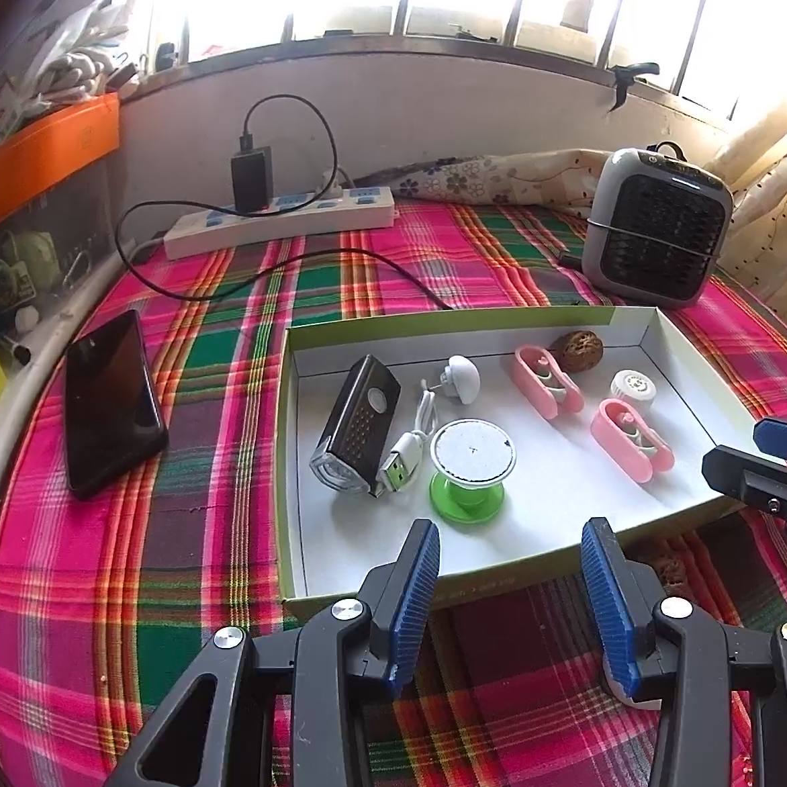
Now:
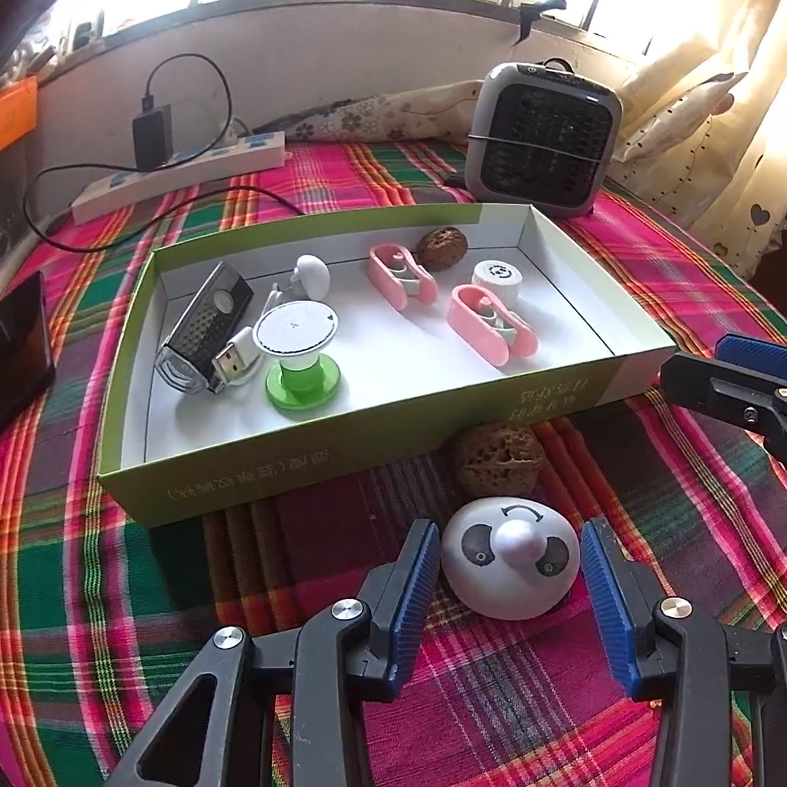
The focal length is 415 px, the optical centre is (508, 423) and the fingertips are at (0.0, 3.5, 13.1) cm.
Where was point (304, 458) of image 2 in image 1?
[493, 583]
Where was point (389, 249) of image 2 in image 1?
[533, 352]
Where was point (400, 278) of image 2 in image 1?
[548, 386]
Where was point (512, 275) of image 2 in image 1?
[648, 388]
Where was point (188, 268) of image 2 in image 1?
[323, 349]
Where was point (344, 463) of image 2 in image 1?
[523, 584]
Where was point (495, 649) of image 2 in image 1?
[637, 732]
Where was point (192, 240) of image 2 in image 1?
[323, 315]
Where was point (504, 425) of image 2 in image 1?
[662, 553]
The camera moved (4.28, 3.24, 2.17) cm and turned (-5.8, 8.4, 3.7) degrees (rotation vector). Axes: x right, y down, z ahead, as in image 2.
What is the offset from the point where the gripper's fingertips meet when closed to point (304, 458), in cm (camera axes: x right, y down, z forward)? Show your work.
Match in image 1: (493, 583)
Lens distortion: too large to triangulate
Depth ~ 12.1 cm
Right of the camera ~ -6.5 cm
Down from the camera ~ 1.1 cm
Offset = (right, down, depth) - fingertips = (-6.5, 1.1, 12.1) - (0.0, 3.5, 13.1) = (-6.5, -2.4, -1.0) cm
Between the fingers? no
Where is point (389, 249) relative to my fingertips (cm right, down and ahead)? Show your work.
Match in image 1: (533, 352)
Lens distortion: too large to triangulate
Depth ~ 21.1 cm
Right of the camera ~ -6.7 cm
Down from the camera ~ -9.8 cm
Offset = (right, down, depth) - fingertips = (-6.7, -9.8, 21.1) - (0.0, 3.5, 13.1) = (-6.7, -13.3, 8.0) cm
Between the fingers? no
